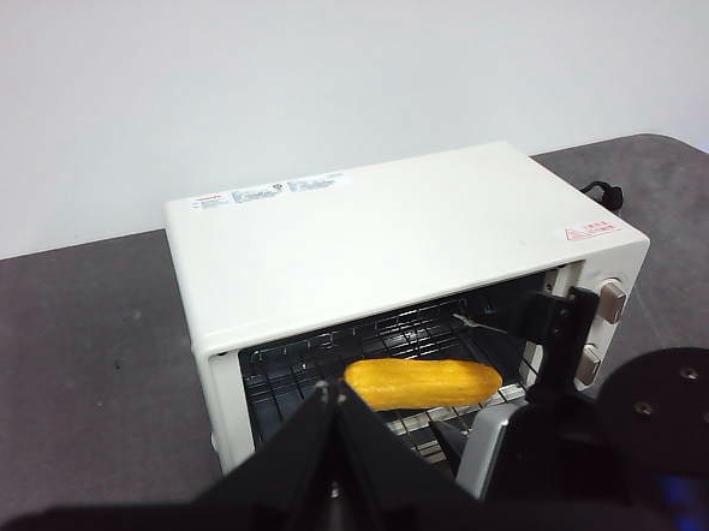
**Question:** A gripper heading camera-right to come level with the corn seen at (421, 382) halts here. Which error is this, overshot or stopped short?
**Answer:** stopped short

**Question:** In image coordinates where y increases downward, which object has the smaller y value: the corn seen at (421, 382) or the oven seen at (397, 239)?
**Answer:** the oven

